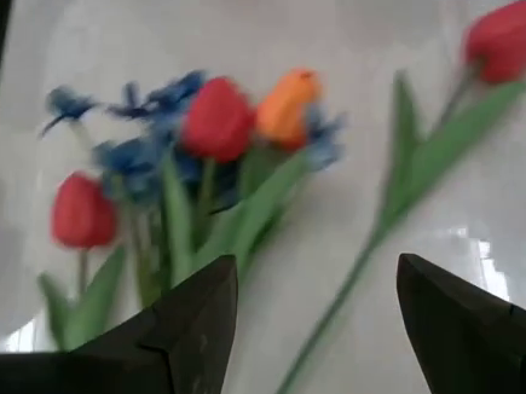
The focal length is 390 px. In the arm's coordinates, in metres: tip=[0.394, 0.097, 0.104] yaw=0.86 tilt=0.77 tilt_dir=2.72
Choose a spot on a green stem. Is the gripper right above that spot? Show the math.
Green stem: pixel (356, 272)
Spot straight below the gripper: (354, 312)
Gap right in the picture ≈ 0.002 m
Gap up in the picture ≈ 0.021 m
Picture right, in the arm's axes = (cos(yaw), sin(yaw)) = (cos(0.86), sin(0.86)) = (0.652, 0.758)
Picture up, in the arm's axes = (-sin(yaw), cos(yaw)) = (-0.758, 0.652)
Move = gap right × picture right + gap up × picture up = 0.002 × (0.652, 0.758) + 0.021 × (-0.758, 0.652) = (-0.015, 0.015) m
New position = tip + move = (0.394, 0.097) + (-0.015, 0.015) = (0.379, 0.112) m
Length of the move = √((-0.015)² + 0.015²) = 0.021 m
Lined up (within 0.02 m)? 0.021 ≥ 0.02, so no
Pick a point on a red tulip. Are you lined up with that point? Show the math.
Red tulip: pixel (85, 212)
Spot straight below the gripper: (354, 312)
Gap right in the picture ≈ -0.147 m
Gap up in the picture ≈ 0.057 m
Picture right, in the arm's axes = (cos(yaw), sin(yaw)) = (cos(0.86), sin(0.86)) = (0.652, 0.758)
Picture up, in the arm's axes = (-sin(yaw), cos(yaw)) = (-0.758, 0.652)
Move = gap right × picture right + gap up × picture up = -0.147 × (0.652, 0.758) + 0.057 × (-0.758, 0.652) = (-0.139, -0.074) m
New position = tip + move = (0.394, 0.097) + (-0.139, -0.074) = (0.255, 0.023) m
Length of the move = √((-0.139)² + (-0.074)²) = 0.157 m
Lined up (within 0.02 m)? 0.157 ≥ 0.02, so no
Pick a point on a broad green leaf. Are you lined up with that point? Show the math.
Broad green leaf: pixel (90, 314)
Spot straight below the gripper: (354, 312)
Gap right in the picture ≈ -0.147 m
Gap up in the picture ≈ 0.000 m
Picture right, in the arm's axes = (cos(yaw), sin(yaw)) = (cos(0.86), sin(0.86)) = (0.652, 0.758)
Picture up, in the arm's axes = (-sin(yaw), cos(yaw)) = (-0.758, 0.652)
Move = gap right × picture right + gap up × picture up = -0.147 × (0.652, 0.758) + 0.000 × (-0.758, 0.652) = (-0.096, -0.111) m
New position = tip + move = (0.394, 0.097) + (-0.096, -0.111) = (0.298, -0.014) m
Length of the move = √((-0.096)² + (-0.111)²) = 0.147 m
Lined up (within 0.02 m)? 0.147 ≥ 0.02, so no
